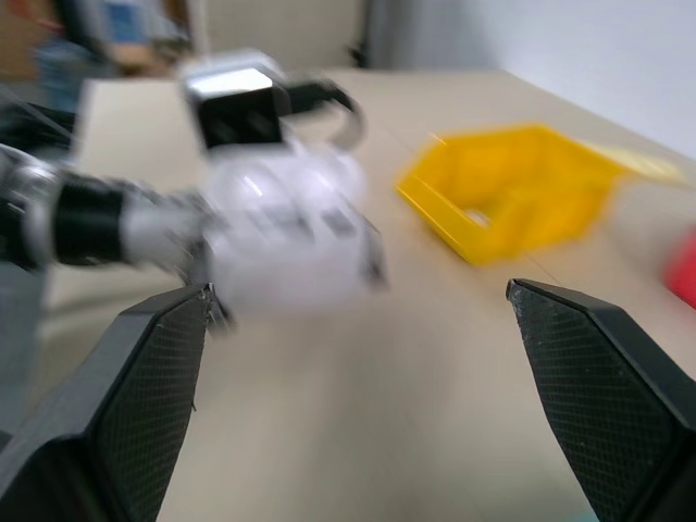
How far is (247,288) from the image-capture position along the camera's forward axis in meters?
0.151

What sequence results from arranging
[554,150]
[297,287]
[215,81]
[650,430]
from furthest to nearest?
[554,150] > [215,81] > [297,287] > [650,430]

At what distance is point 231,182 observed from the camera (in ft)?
0.494

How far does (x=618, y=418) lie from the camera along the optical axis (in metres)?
0.066

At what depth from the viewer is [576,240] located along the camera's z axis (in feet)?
1.356

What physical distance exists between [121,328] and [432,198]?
0.346 m

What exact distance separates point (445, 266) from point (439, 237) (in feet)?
0.141

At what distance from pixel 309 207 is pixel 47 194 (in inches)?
7.40

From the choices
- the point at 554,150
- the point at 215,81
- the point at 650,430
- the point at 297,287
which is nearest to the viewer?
the point at 650,430

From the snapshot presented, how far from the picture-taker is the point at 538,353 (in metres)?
0.089

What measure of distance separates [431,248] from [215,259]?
0.877ft

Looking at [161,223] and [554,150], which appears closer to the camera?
[161,223]

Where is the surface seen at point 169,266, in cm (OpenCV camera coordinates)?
(-11.3, 0.4, 27.5)

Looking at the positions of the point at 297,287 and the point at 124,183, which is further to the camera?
the point at 124,183

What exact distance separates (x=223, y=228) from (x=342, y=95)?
0.411 feet

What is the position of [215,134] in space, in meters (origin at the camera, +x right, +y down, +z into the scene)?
(-0.062, -0.061, 0.206)

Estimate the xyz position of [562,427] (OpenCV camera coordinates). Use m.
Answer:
(0.041, 0.031, 0.080)

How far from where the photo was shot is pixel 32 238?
0.806 ft

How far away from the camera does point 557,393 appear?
0.082m

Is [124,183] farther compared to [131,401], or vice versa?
[124,183]

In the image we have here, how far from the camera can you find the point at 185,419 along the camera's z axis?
0.083 m

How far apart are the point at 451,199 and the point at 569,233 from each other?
11.6cm

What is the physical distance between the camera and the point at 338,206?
15.5 centimetres
